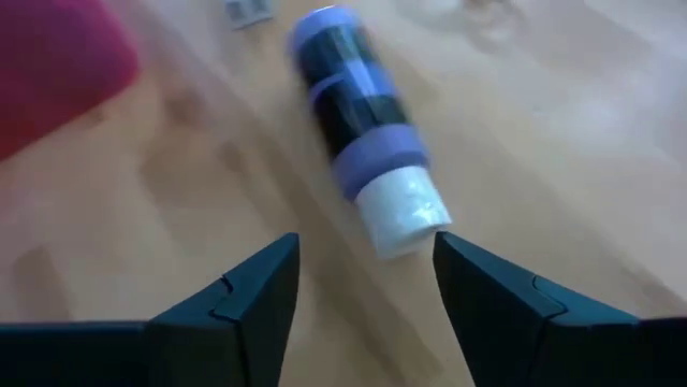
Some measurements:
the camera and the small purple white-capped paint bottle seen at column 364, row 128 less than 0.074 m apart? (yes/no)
No
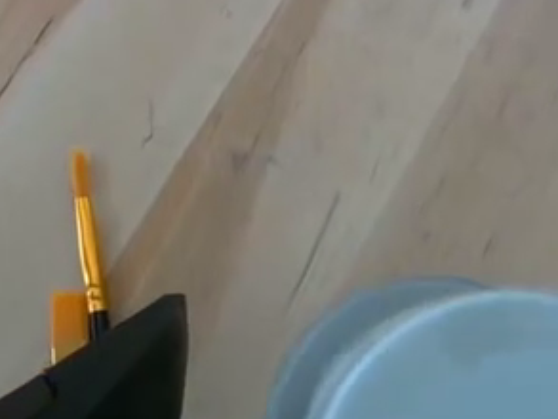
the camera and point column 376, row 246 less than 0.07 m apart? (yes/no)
No
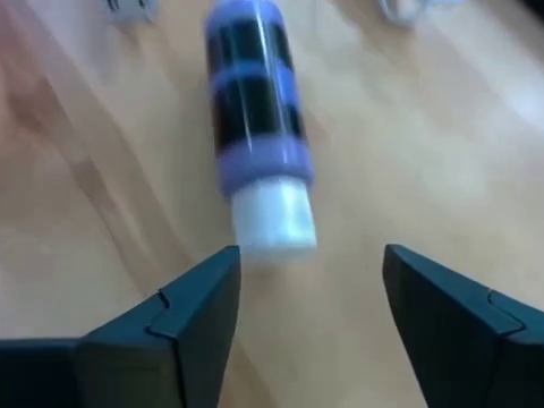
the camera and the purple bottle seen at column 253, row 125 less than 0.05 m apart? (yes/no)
No
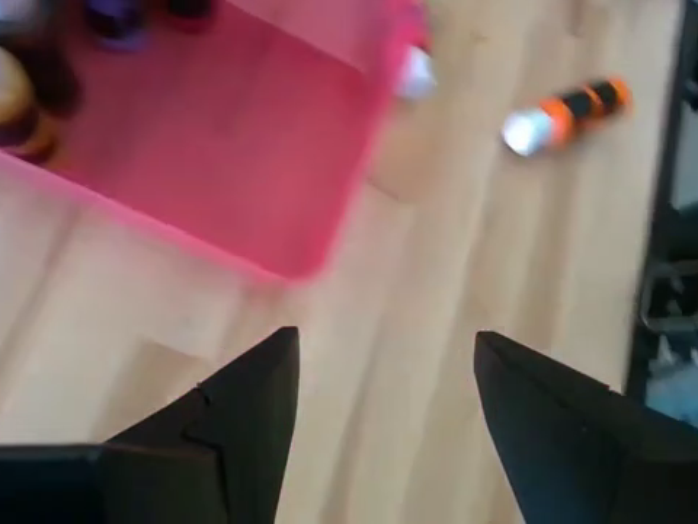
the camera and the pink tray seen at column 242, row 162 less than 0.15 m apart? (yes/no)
No
